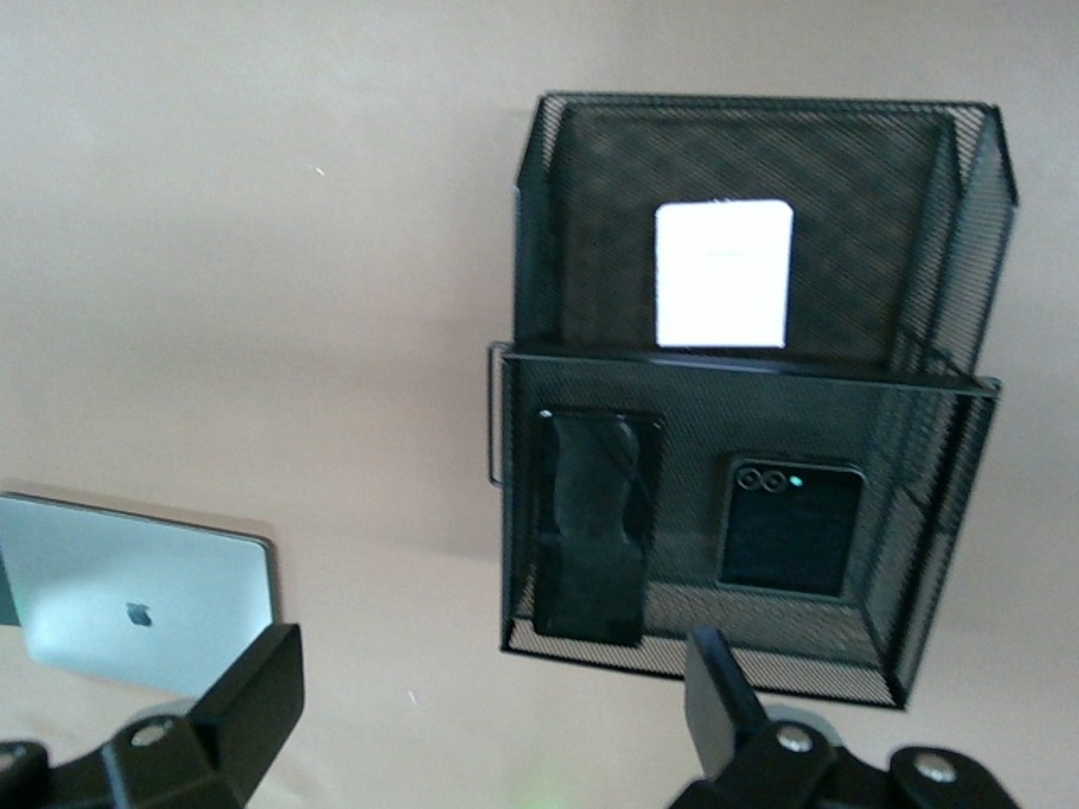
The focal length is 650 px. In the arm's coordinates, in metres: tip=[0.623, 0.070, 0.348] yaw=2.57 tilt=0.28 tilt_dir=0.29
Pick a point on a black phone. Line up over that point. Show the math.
Black phone: at (788, 509)
Going straight down, the gripper lands at: (610, 339)
Offset right in the image ≈ 0.114 m
Offset up in the image ≈ -0.068 m
Image right, in the arm's axes = (cos(yaw), sin(yaw)) = (cos(2.57), sin(2.57)) = (-0.841, 0.541)
Image up, in the arm's axes = (-sin(yaw), cos(yaw)) = (-0.541, -0.841)
Move = offset right × image right + offset up × image up = 0.114 × (-0.841, 0.541) + (-0.068) × (-0.541, -0.841) = (-0.059, 0.119) m
Goal = tip + move = (0.623, 0.070) + (-0.059, 0.119) = (0.564, 0.189) m
Distance to move = √((-0.059)² + 0.119²) = 0.133 m
Already lined up (within 0.02 m)? 0.133 ≥ 0.02, so no
